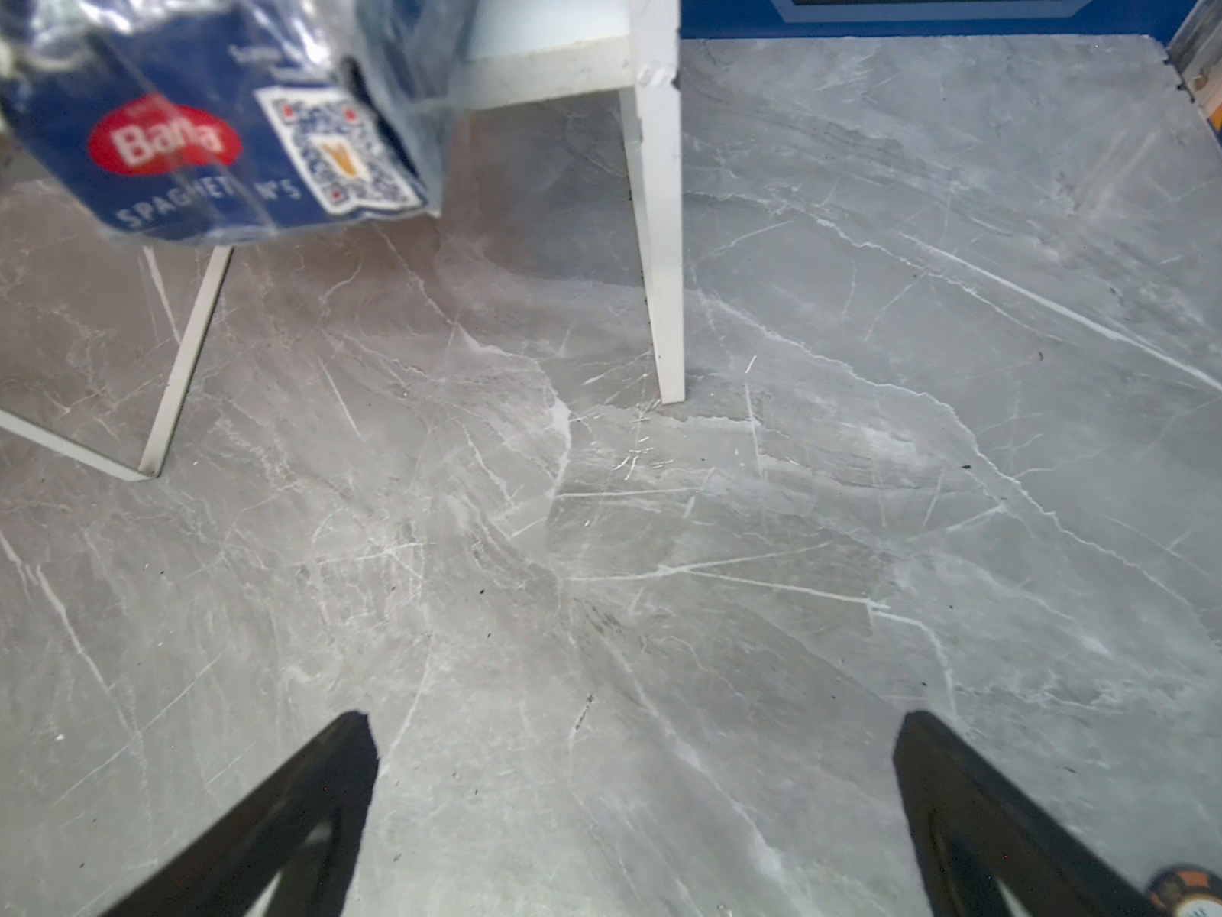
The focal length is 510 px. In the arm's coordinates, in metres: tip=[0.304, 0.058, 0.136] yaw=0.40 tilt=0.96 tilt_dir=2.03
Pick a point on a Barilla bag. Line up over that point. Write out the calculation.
Barilla bag: at (202, 135)
Spot straight below the gripper: (669, 743)
Offset right in the image ≈ -0.071 m
Offset up in the image ≈ 0.083 m
Image right, in the arm's axes = (cos(yaw), sin(yaw)) = (cos(0.40), sin(0.40)) = (0.921, 0.389)
Image up, in the arm's axes = (-sin(yaw), cos(yaw)) = (-0.389, 0.921)
Move = offset right × image right + offset up × image up = -0.071 × (0.921, 0.389) + 0.083 × (-0.389, 0.921) = (-0.098, 0.049) m
New position = tip + move = (0.304, 0.058) + (-0.098, 0.049) = (0.206, 0.107) m
Distance to move = √((-0.098)² + 0.049²) = 0.110 m
Lined up to begin with (within 0.02 m)? 0.110 ≥ 0.02, so no
